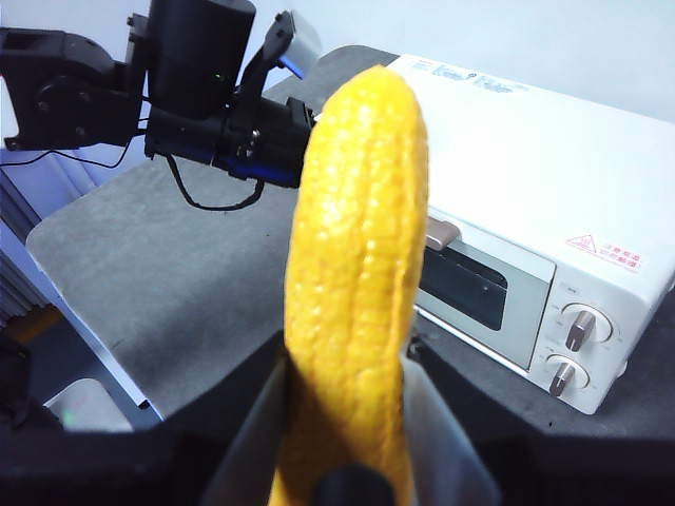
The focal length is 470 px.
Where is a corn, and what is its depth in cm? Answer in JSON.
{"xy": [357, 237], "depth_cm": 10.7}
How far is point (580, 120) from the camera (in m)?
0.447
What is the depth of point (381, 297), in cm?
10.9
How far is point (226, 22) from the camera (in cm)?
30.7
